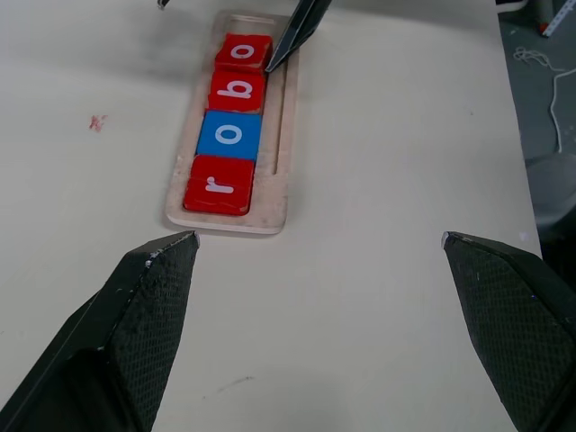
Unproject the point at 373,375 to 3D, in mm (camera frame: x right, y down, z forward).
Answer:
(36, 66, 148)

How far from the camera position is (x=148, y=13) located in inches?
9.04

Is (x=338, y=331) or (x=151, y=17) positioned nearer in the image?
(x=338, y=331)

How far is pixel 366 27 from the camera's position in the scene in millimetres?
254

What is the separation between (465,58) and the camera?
0.251 meters

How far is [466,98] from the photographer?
23.2cm

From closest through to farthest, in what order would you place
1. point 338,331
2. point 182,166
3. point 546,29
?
point 338,331
point 182,166
point 546,29

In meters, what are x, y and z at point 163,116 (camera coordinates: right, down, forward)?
(-0.069, -0.055, 0.194)

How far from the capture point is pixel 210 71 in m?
0.212

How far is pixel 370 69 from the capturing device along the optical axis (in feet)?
0.767

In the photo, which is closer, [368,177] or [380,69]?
[368,177]

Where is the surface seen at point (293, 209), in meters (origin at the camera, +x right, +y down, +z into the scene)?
(0.003, -0.004, 0.181)

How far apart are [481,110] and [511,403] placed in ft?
0.674

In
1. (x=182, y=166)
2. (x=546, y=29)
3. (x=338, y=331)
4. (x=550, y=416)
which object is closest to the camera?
(x=550, y=416)

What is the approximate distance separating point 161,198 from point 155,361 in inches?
4.45

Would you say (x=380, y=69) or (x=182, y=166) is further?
(x=380, y=69)

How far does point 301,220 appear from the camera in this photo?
0.179 metres

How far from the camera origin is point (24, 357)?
0.133 metres

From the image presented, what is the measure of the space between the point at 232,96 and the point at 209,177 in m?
0.055

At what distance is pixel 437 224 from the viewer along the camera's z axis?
0.185 m

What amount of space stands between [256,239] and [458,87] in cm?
17.3

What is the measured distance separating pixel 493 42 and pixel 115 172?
0.908 feet

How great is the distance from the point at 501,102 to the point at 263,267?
0.640 ft
